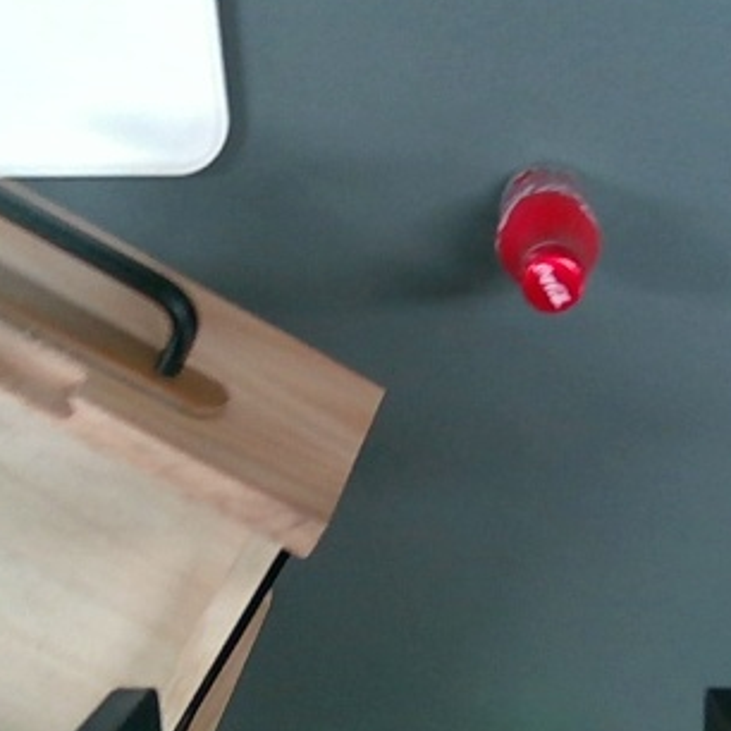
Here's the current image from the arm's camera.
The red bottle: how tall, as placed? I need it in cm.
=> 19.0
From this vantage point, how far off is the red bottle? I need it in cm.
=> 42.7
